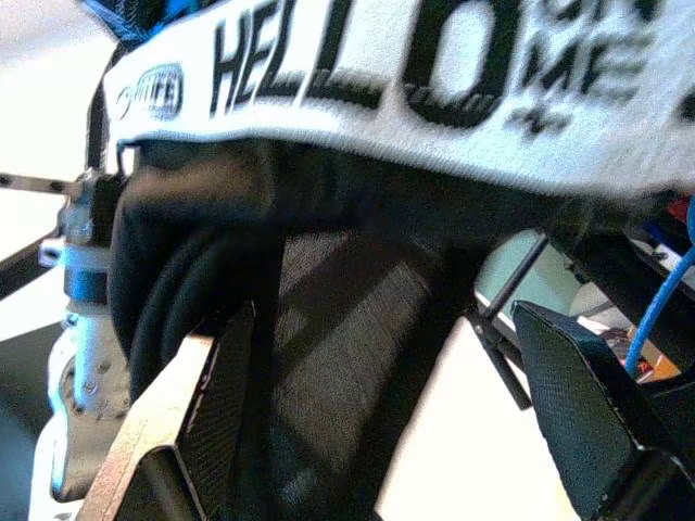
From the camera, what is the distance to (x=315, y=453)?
4.73 inches

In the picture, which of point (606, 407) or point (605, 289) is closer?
point (606, 407)

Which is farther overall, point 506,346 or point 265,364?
point 506,346

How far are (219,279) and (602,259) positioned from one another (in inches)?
18.09

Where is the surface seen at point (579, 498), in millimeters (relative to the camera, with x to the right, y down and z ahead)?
(45, 47, 84)

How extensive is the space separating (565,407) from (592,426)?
1.0 centimetres

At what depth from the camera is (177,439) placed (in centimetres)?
6.7

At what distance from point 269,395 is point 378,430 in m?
0.034

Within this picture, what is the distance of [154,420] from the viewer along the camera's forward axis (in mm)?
69

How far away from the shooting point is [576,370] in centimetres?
8.6

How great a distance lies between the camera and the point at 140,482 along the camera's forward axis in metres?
0.064

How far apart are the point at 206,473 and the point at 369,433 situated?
58 millimetres

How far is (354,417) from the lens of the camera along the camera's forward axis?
0.126 metres

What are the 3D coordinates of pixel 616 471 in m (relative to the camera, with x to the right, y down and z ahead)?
(0.045, 0.036, 0.072)

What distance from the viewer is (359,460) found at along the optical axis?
0.399 feet

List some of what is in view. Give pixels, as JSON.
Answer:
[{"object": "white band", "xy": [436, 80]}]

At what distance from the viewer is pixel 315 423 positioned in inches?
4.85

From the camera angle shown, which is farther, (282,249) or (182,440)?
(282,249)
